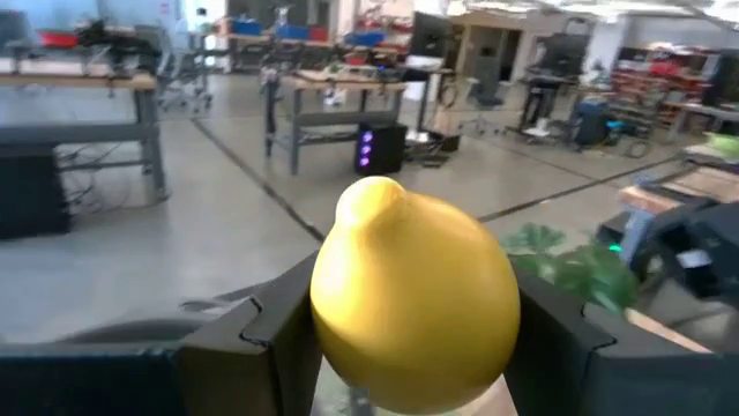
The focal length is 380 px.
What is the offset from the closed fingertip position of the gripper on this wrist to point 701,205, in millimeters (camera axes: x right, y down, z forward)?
(196, -23, 121)

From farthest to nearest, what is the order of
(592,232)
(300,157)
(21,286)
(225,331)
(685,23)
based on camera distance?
(685,23)
(300,157)
(592,232)
(21,286)
(225,331)

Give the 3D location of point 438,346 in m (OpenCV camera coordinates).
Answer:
(0.012, 0.024, 0.066)

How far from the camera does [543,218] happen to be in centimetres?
321.2

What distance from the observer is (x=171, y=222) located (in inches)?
99.96

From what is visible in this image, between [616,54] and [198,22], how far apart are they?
19.087 ft

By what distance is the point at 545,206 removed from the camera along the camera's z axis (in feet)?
11.373

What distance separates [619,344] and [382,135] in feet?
12.119

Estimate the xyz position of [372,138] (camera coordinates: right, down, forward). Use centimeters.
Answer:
(0.6, -70.7, 362.8)

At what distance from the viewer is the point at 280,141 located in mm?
3840

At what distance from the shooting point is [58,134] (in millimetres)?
2305

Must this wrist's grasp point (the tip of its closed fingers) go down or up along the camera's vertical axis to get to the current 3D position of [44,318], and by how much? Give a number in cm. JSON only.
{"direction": "down", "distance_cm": 45.3}

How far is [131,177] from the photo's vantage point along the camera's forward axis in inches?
119.37

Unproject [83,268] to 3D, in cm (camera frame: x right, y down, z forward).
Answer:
(-153.5, 30.7, 196.8)

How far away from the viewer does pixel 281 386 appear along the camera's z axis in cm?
6.6

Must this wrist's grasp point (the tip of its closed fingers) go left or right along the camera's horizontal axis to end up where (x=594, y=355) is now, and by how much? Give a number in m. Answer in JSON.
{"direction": "right", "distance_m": 0.025}

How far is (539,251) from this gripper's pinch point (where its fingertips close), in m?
0.402

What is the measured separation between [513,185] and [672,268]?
3847 millimetres

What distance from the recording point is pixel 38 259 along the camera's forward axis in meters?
1.986

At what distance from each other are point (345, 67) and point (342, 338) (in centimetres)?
389.4

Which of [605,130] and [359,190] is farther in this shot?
[605,130]

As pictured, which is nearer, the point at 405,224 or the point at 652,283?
the point at 405,224

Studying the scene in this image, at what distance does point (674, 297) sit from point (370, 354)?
2664mm

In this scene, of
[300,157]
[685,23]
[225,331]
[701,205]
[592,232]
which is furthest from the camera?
[685,23]

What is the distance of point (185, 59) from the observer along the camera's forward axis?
5172 millimetres

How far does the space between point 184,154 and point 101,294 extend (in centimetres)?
222.1
